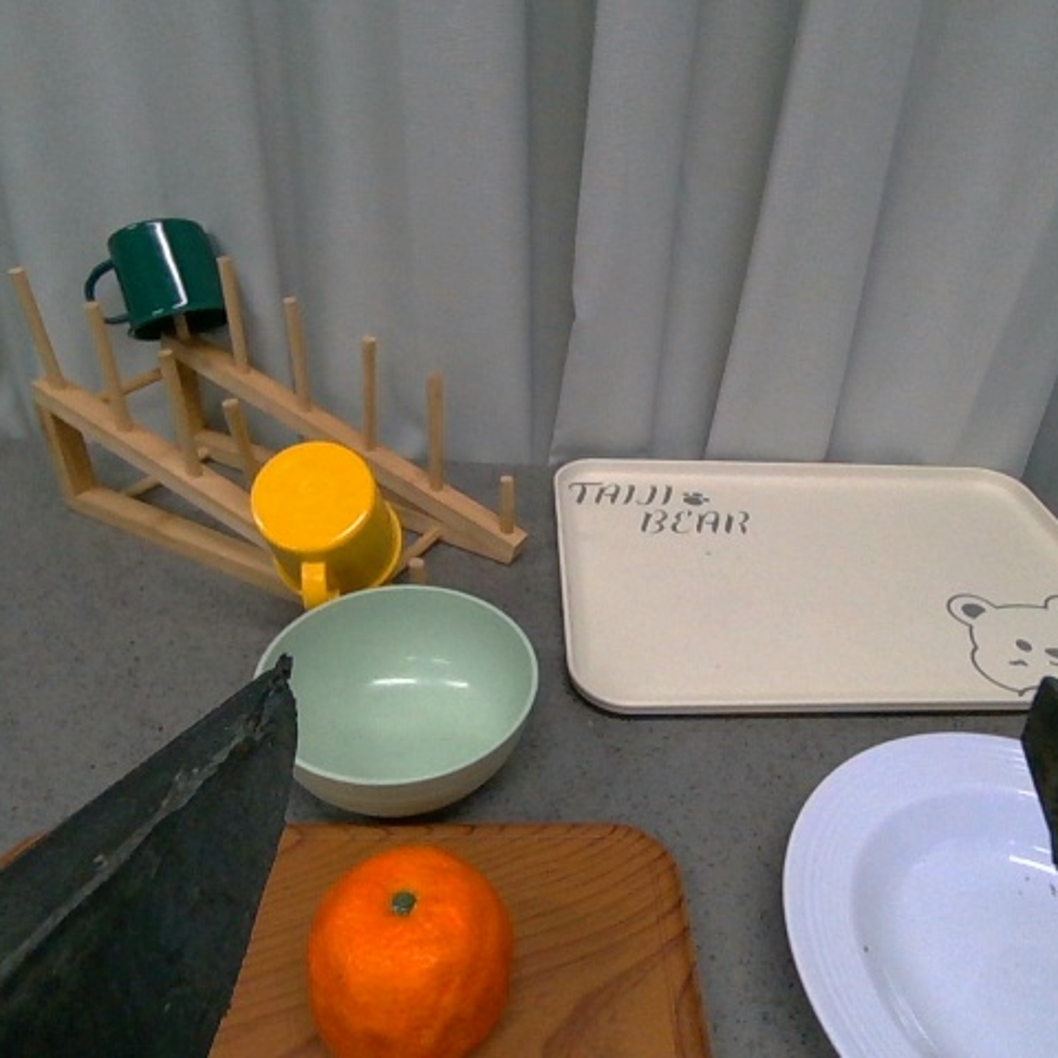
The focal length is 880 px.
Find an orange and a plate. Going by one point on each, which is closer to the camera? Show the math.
Orange: at (411, 931), depth ≈ 29.6 cm
Plate: at (931, 935), depth ≈ 38.6 cm
Depths: 29.6 < 38.6
Closer: orange
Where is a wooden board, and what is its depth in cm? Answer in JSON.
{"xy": [602, 970], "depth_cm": 36.0}
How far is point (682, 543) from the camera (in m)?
0.65
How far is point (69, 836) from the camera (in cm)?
7.1
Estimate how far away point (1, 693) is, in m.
0.48
